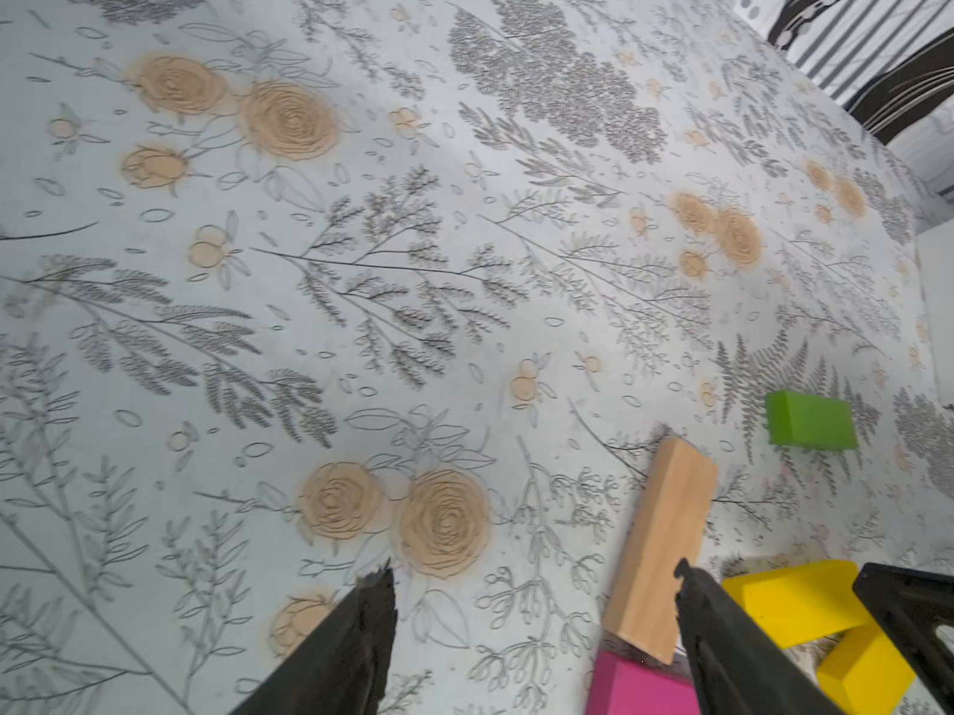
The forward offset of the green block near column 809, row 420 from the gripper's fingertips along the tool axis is 14.0cm.
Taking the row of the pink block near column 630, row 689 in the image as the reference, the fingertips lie above it.
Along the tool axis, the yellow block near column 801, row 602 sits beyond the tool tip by 7.1cm.
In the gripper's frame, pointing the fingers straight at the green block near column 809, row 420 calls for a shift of 17.3cm to the right and 5.4cm down.
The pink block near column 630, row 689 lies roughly 10.5cm from the fingertips.
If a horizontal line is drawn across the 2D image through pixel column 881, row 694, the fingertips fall above it.
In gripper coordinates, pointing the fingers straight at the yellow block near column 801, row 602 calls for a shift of 14.4cm to the right and 11.3cm down.
